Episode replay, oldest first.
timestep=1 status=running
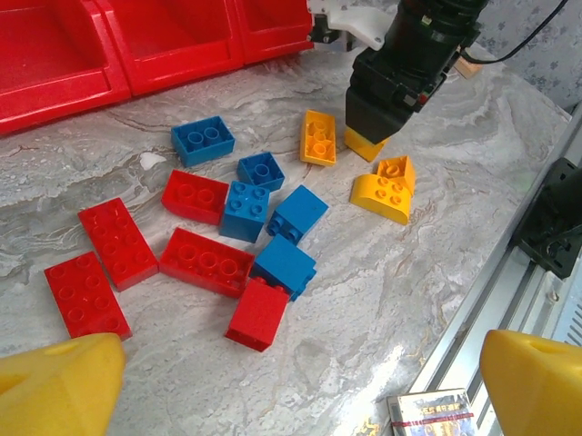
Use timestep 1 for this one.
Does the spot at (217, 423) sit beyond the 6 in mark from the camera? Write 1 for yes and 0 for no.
1
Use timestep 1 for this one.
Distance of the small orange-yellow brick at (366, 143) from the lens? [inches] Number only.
14.8
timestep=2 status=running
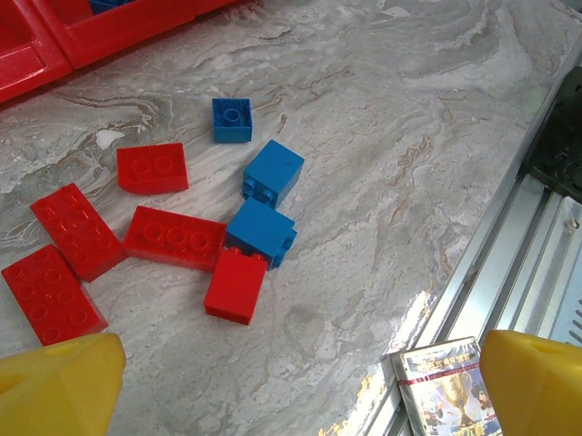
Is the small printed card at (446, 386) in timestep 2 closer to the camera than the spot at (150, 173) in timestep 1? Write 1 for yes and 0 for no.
1
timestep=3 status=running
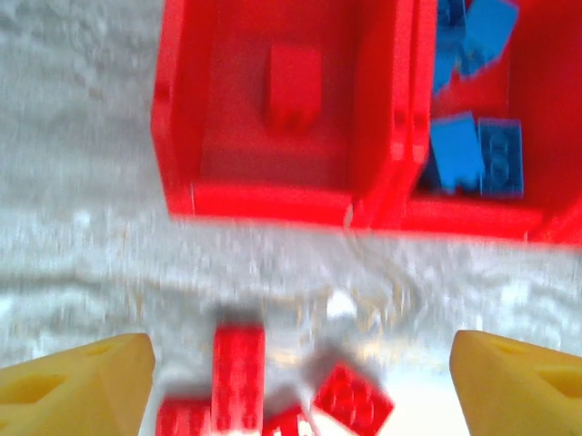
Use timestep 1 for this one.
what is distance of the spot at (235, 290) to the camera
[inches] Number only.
10.3
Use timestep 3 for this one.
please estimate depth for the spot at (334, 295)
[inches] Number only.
9.7
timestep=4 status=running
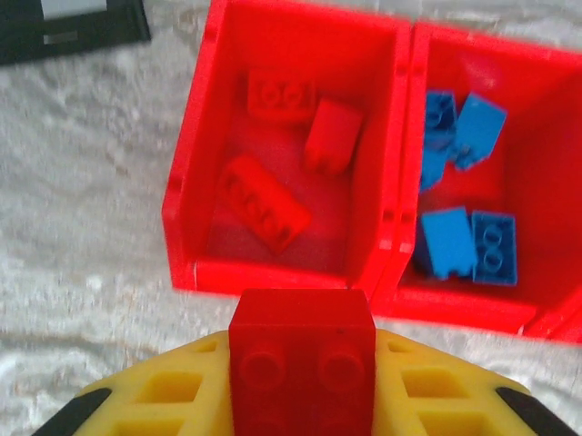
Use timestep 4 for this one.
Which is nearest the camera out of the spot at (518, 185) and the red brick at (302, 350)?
red brick at (302, 350)
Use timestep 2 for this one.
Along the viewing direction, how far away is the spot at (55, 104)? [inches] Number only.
11.7
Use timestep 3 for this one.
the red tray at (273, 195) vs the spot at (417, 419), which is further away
spot at (417, 419)
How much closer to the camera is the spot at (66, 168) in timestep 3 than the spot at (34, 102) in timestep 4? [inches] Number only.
1.5
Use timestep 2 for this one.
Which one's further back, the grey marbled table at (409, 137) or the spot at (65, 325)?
grey marbled table at (409, 137)
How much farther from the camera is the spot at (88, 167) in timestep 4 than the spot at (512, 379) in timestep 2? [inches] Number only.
7.1
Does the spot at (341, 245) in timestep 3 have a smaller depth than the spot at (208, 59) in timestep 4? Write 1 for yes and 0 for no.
0
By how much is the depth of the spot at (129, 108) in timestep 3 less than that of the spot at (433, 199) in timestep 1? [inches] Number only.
6.3
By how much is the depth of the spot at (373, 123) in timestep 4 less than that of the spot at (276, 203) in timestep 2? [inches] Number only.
1.8
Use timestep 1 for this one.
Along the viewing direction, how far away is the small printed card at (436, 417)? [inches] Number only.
10.2
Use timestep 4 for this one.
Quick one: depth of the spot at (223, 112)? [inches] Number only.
9.5
